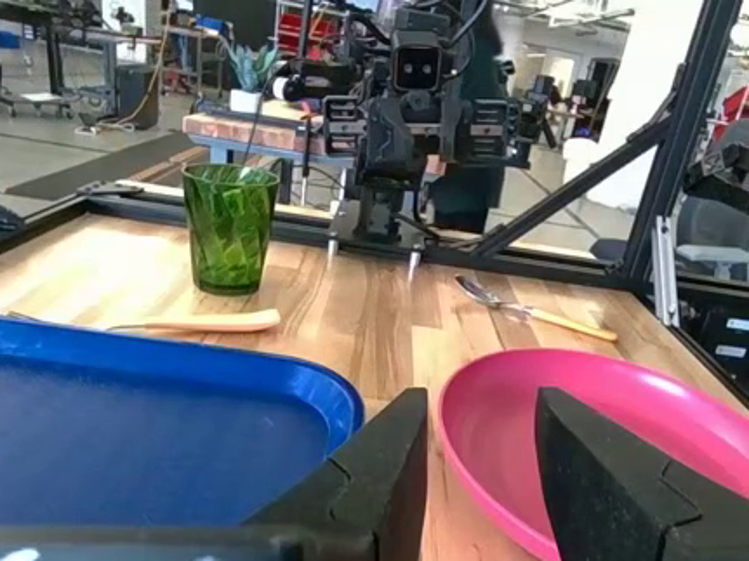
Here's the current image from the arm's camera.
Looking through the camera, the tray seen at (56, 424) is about 34.1cm away.
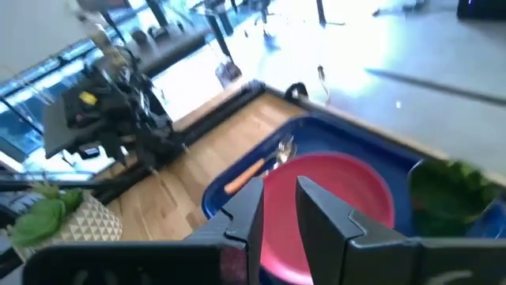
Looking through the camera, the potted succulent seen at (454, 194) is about 34.9cm away.
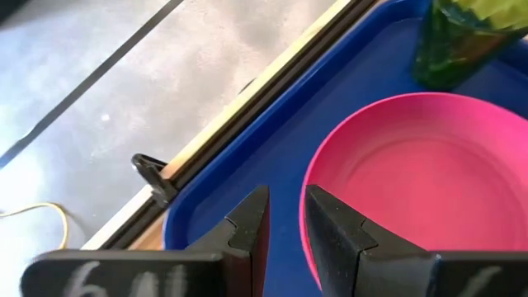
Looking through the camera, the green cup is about 23.1cm away.
